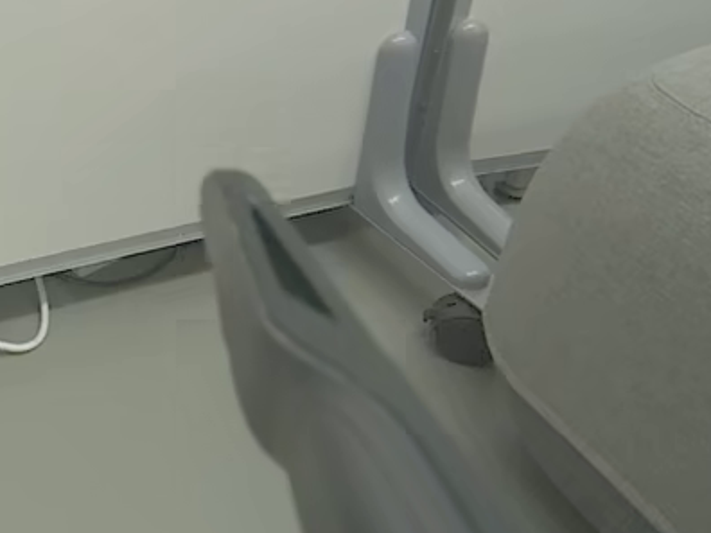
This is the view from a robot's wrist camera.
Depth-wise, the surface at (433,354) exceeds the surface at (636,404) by 0.266 meters.
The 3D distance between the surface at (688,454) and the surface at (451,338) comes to 0.307 meters.
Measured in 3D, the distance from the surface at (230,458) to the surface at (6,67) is 0.350 meters.
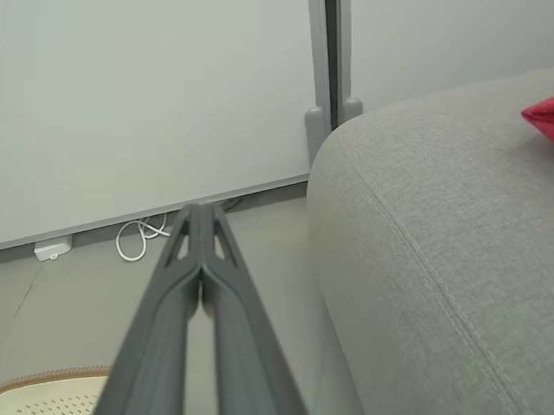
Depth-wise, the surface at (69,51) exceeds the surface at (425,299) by 0.308 meters.
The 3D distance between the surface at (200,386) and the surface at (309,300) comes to 0.240 meters.
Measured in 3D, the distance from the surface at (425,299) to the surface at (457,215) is 0.069 meters.
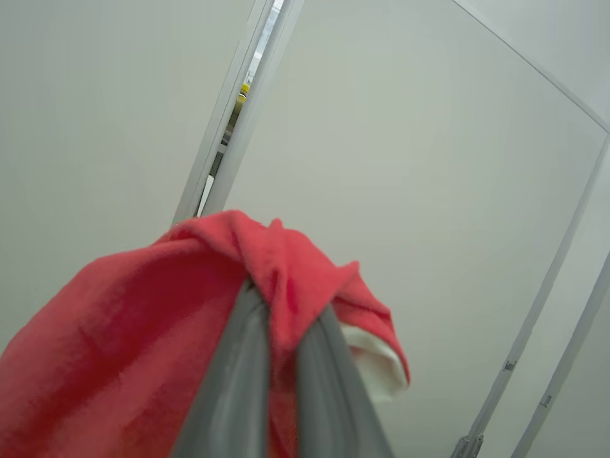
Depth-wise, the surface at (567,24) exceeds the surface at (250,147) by 0.195 meters.
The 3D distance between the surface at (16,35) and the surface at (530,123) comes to 1.054 meters.
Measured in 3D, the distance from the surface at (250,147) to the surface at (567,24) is 0.849 meters.
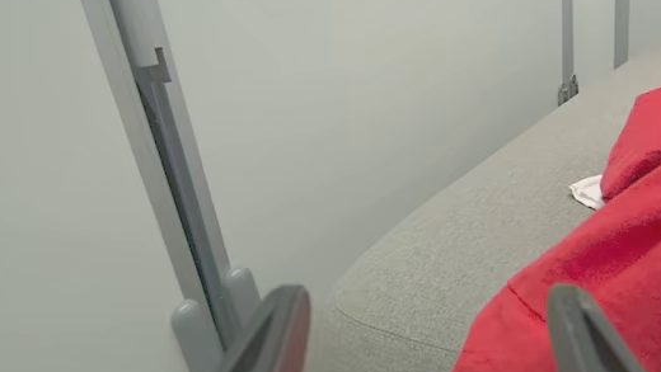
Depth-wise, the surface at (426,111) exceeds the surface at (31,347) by 0.433 meters.
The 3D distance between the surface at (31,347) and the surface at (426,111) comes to 0.661 meters.
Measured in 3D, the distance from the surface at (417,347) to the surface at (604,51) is 1.231 meters.
